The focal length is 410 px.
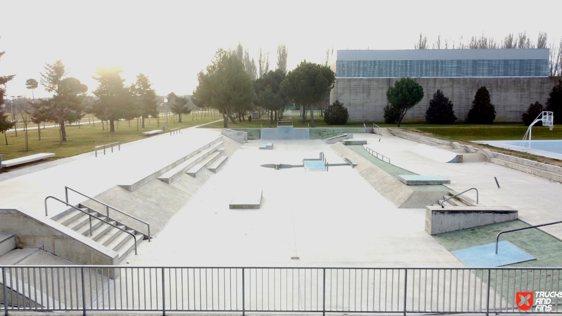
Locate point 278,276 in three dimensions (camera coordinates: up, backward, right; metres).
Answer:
(-2.72, -9.32, -0.07)

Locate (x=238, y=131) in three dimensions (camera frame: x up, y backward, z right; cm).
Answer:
(288, -4313, -456)

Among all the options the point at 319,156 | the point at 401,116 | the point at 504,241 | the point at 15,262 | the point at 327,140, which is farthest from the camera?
the point at 401,116

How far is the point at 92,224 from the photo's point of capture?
35.0 feet

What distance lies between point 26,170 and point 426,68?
5215cm

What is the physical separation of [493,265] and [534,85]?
54971 mm

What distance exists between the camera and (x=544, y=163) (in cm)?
2023

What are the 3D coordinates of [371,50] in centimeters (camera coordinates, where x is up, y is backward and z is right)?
(1505, -5706, 1265)

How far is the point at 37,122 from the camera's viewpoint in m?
34.6

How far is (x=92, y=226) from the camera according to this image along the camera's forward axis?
10560 mm

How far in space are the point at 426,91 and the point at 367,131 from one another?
1378 cm

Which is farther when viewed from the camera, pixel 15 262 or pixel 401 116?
pixel 401 116

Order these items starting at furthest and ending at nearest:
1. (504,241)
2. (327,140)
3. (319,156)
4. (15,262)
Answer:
(327,140) > (319,156) > (504,241) > (15,262)

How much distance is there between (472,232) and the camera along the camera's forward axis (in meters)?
12.3

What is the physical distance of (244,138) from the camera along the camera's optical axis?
43060 millimetres

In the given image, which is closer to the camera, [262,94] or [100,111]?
[100,111]

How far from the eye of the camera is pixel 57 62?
3419 cm

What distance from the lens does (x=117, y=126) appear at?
170 feet

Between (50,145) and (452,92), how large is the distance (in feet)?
158

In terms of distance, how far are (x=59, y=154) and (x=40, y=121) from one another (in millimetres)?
12718

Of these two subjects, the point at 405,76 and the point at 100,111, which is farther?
the point at 405,76

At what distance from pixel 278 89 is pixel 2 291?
57.0 metres

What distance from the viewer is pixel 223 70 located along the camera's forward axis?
50800 mm
